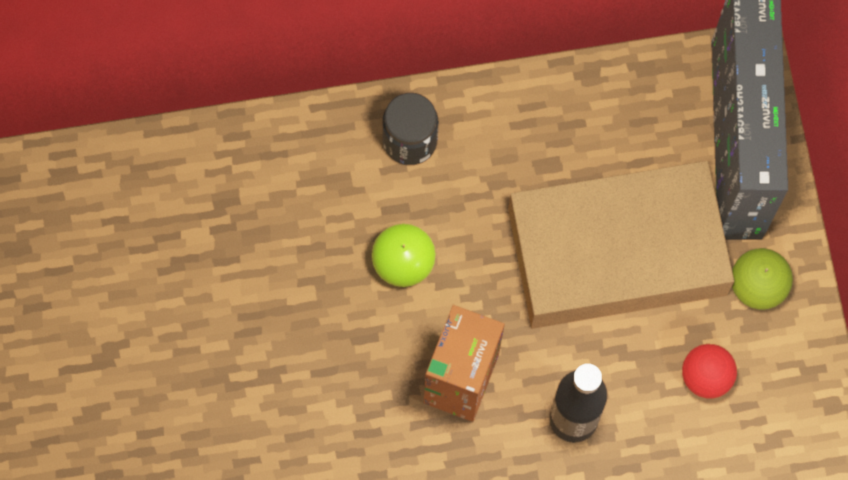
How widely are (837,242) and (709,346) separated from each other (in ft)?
3.69

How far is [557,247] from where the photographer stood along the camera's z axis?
3.15 meters

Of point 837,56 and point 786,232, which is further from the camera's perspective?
point 837,56

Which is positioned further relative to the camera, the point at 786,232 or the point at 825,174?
the point at 825,174

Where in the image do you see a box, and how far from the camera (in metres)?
(749, 117), 3.041 metres

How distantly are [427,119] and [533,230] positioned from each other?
0.613ft

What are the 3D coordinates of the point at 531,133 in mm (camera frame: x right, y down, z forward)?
(135, -134, 3261)

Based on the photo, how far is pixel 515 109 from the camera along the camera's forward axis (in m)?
3.27

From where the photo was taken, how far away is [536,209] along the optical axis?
10.368 feet

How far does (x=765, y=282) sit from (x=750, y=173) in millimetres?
179

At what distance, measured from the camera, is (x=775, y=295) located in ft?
10.33

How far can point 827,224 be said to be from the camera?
421.2 centimetres

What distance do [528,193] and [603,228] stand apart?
10.1cm

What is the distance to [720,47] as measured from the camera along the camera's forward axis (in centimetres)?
320.2

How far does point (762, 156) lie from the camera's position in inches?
119.23

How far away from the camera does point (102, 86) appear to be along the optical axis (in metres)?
4.26

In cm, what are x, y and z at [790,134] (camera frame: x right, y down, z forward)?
(46.0, -13.3, 326.6)
